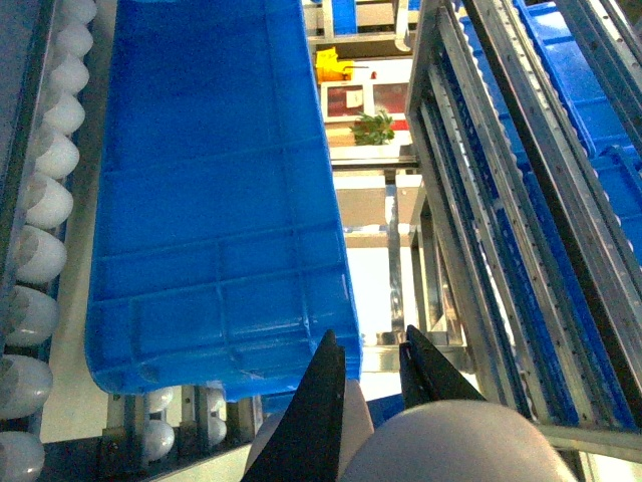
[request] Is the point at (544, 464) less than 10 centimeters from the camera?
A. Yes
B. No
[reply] A
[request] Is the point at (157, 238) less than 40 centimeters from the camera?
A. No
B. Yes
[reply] B
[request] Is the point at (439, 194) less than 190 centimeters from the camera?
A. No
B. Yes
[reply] B
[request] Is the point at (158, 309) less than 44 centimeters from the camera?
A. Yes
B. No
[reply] A
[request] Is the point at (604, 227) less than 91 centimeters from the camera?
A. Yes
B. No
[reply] A
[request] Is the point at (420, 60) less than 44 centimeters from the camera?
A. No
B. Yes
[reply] A
